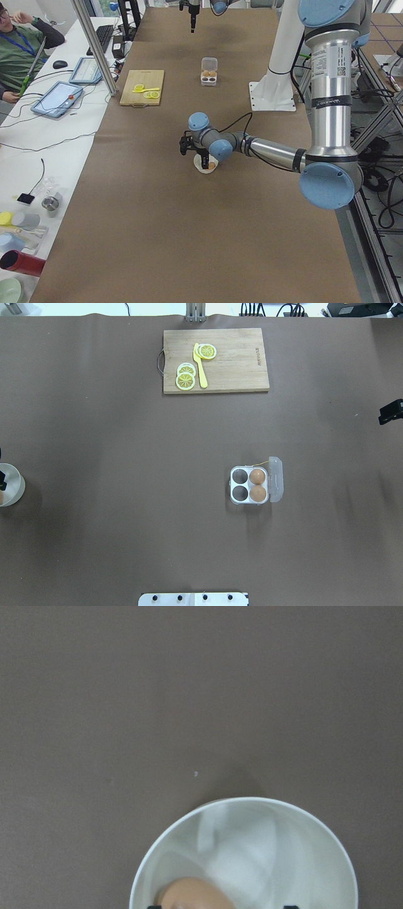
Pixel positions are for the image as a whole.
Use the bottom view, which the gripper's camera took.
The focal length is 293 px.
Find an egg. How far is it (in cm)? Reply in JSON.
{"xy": [196, 893], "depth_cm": 19.1}
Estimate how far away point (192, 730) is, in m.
0.186
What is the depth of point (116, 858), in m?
0.194
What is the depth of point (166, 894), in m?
0.190
